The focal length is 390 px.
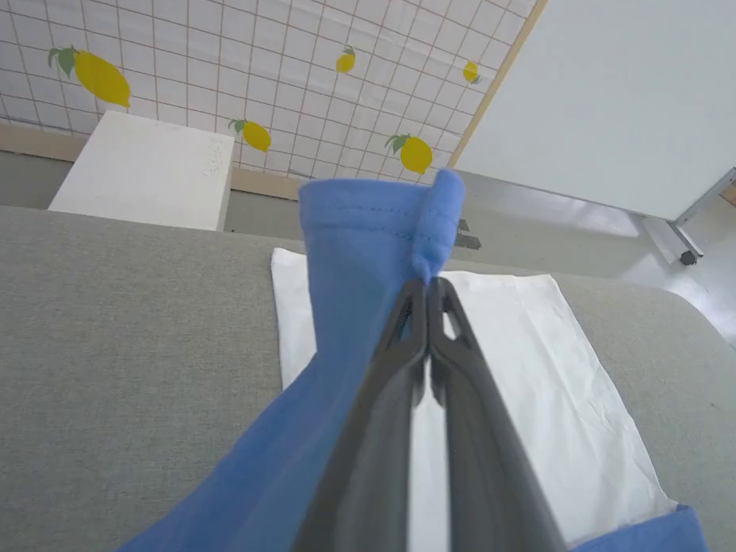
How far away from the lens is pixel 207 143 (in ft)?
2.458

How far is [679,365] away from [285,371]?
485 millimetres

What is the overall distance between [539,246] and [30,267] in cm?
112.6

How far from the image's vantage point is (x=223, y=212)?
708 mm

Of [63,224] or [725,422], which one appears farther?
[725,422]

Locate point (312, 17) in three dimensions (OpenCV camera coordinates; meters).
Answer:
(-0.089, -0.416, 0.622)

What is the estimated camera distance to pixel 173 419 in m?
0.257

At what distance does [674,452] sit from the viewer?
0.360 m

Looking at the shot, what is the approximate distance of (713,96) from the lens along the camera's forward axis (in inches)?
38.61

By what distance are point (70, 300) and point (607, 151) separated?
4.290ft

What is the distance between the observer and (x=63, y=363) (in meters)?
0.262

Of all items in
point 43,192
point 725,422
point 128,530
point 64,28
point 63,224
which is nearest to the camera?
point 128,530

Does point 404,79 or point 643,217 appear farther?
point 643,217

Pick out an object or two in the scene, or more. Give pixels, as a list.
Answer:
- raised sleeve (369, 230)

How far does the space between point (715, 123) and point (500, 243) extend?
78.9cm

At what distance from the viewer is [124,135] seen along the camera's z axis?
27.44 inches

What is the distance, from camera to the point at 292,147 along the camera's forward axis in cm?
81.0

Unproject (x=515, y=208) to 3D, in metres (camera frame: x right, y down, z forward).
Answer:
(0.473, -0.221, 1.216)
